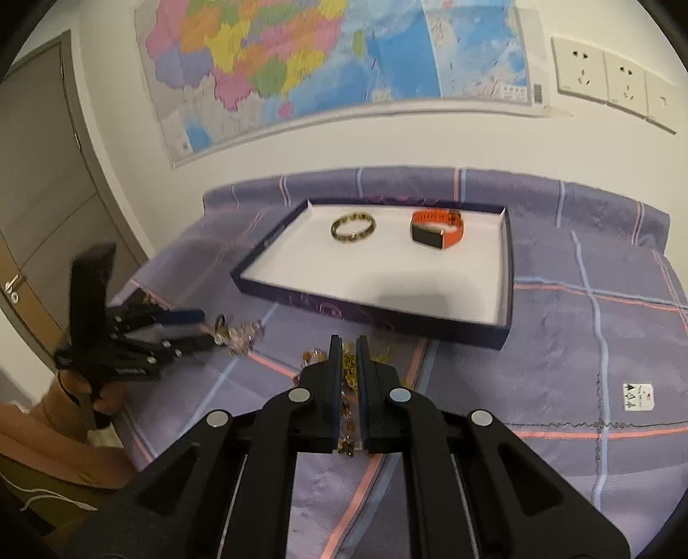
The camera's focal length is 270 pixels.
### Work out how far the point at [280, 305] is from the camera's viewpoint.
~285 mm

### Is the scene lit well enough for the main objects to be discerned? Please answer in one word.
Yes

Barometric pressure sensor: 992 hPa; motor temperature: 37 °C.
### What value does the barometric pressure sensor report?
The barometric pressure sensor reports 992 hPa.

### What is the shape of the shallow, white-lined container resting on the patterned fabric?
Rectangular, with low sides

### Give me the depth of the orange watch located at [437, 230].
~278 mm

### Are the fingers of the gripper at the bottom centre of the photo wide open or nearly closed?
The fingers of the gripper are nearly closed.

